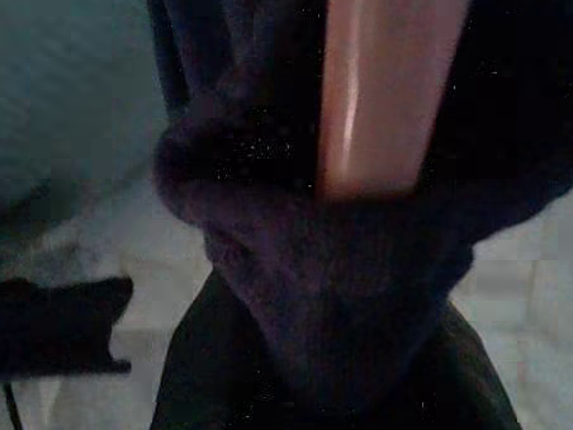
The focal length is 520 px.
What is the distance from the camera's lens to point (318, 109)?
0.189 feet

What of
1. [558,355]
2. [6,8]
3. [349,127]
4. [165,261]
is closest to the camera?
[349,127]

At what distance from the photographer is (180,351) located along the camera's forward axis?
65 millimetres

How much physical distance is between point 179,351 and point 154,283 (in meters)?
0.788

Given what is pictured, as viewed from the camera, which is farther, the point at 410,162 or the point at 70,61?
the point at 70,61

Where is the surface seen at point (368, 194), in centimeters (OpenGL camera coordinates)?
(0.8, 0.2, -5.2)

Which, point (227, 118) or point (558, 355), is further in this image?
point (558, 355)

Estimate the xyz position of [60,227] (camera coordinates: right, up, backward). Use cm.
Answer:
(-40.5, -2.3, -91.0)

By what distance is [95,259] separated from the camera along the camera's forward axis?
874 mm

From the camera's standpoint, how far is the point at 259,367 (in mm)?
61

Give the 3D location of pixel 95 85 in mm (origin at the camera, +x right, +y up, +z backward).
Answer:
(-185, 126, -490)

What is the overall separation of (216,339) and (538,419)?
663 mm

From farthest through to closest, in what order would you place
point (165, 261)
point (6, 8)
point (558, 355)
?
point (165, 261) → point (558, 355) → point (6, 8)

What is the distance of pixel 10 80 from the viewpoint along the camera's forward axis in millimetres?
443

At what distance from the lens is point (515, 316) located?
0.623m

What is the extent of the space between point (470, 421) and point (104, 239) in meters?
0.873

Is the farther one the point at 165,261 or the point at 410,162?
the point at 165,261

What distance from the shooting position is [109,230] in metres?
0.861

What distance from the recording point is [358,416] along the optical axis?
2.47 inches

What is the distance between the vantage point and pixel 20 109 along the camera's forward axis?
47.2 centimetres

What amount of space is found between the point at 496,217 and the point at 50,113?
0.515 metres

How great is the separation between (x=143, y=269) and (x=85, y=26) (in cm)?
48.0

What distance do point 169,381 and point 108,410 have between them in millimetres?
900
